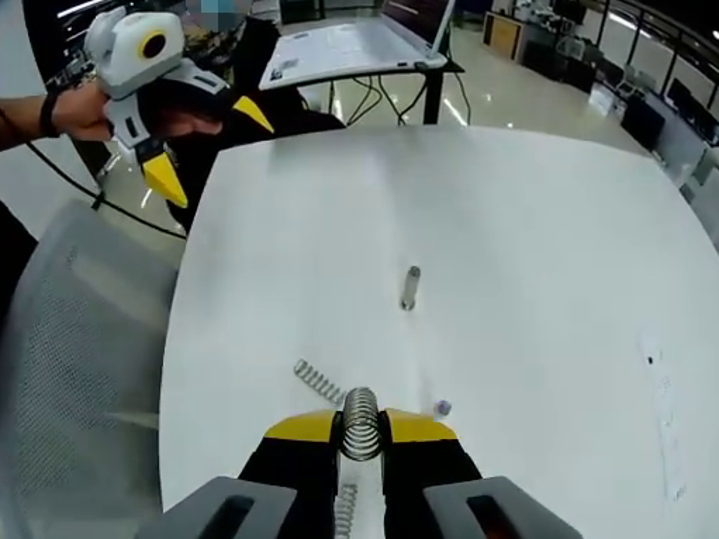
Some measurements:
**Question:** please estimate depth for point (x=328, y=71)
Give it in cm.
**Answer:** 33.6cm.

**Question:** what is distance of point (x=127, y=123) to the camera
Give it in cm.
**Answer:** 16.0cm.

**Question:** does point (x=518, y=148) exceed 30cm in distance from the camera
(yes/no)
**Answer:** Yes.

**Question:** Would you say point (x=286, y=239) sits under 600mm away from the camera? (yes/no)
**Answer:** Yes.

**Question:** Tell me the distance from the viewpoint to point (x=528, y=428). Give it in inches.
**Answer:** 8.4in.

